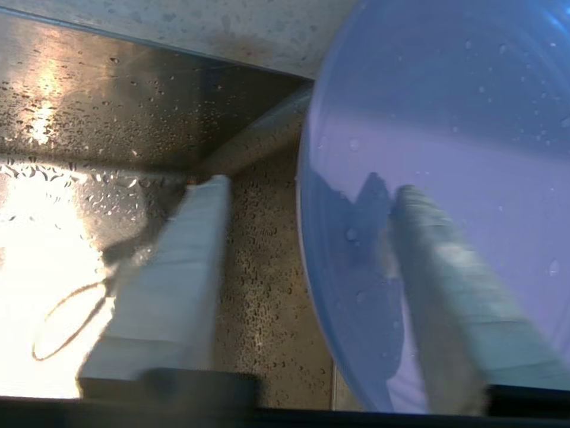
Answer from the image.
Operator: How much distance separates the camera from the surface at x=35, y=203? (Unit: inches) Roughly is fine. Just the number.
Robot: 12
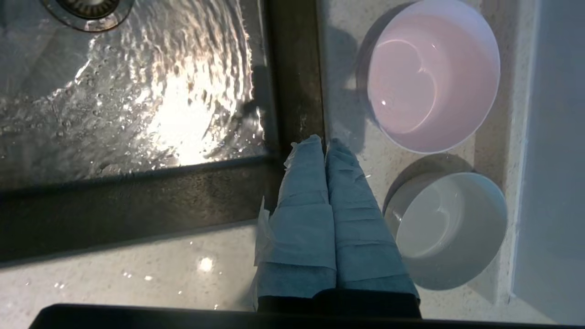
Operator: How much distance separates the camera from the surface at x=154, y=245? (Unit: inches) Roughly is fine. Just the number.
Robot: 11
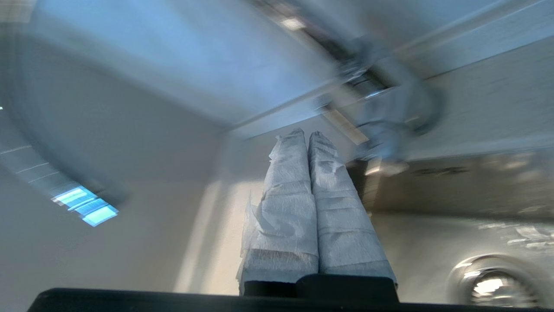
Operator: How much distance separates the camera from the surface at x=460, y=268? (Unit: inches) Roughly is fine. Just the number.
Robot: 17
